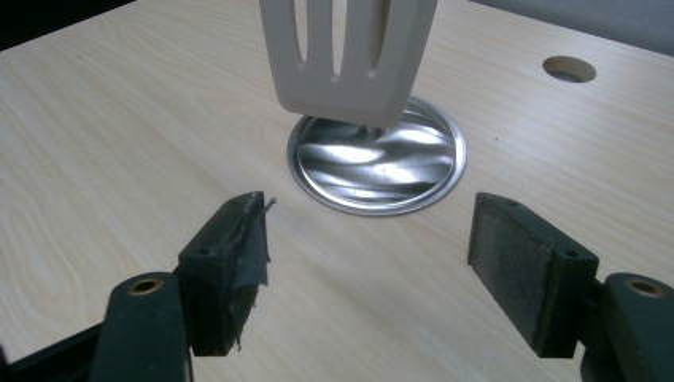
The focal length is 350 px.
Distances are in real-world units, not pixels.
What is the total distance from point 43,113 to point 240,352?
33.5 cm

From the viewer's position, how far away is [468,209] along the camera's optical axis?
0.250m

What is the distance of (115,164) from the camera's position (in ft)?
0.982

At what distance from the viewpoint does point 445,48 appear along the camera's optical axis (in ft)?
1.242

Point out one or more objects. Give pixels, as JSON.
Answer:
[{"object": "spatula blade", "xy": [345, 54]}]

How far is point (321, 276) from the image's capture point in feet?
0.739

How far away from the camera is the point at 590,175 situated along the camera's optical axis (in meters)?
0.262

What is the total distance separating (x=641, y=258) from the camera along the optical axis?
220 mm

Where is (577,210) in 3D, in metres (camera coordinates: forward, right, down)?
(0.244, 0.172, 0.014)

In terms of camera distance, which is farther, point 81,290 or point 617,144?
point 617,144

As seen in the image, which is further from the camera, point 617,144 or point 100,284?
point 617,144

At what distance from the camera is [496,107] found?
31.5cm

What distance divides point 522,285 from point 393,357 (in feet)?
0.444

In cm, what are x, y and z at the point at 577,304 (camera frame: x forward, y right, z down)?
(6.9, 4.9, 2.3)

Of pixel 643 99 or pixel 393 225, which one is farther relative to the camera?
pixel 643 99

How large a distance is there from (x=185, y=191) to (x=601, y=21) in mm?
535

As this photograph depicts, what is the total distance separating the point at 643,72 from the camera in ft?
1.097

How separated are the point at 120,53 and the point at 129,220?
26.4 centimetres
